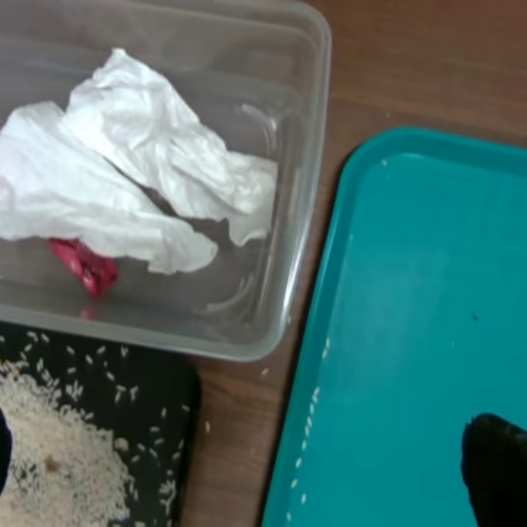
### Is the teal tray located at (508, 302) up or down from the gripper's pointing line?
It's down.

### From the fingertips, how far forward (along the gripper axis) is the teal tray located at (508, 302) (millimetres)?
Close to 210 millimetres.

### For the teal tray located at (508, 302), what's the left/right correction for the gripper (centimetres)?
18.5 centimetres right.

